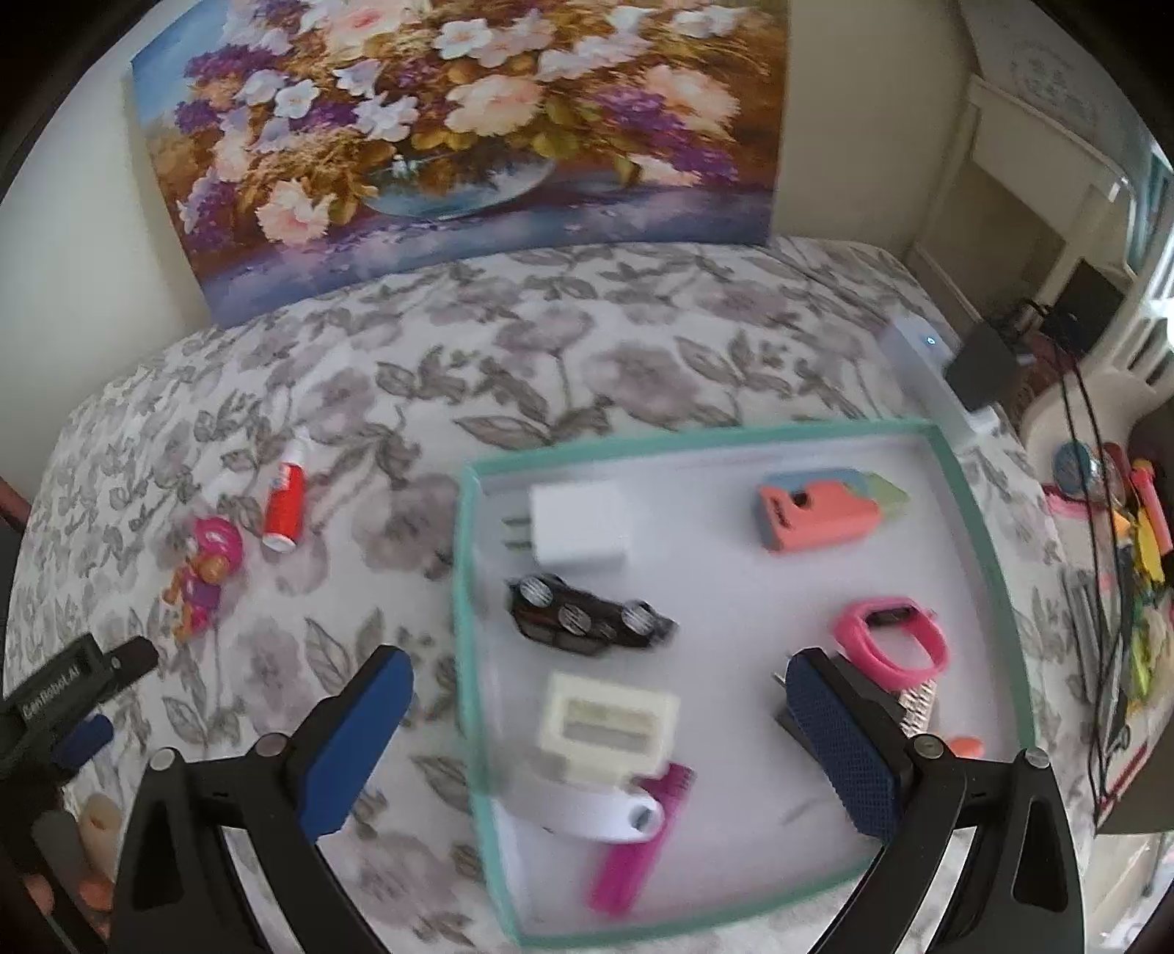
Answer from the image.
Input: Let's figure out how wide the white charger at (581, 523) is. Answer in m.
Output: 0.04 m
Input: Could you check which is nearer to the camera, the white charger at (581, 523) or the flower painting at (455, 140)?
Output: The white charger
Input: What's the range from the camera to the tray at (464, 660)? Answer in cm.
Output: 18 cm
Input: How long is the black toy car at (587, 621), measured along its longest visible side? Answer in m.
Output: 0.07 m
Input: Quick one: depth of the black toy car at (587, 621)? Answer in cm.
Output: 18 cm
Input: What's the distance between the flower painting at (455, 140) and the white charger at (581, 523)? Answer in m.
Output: 0.33 m
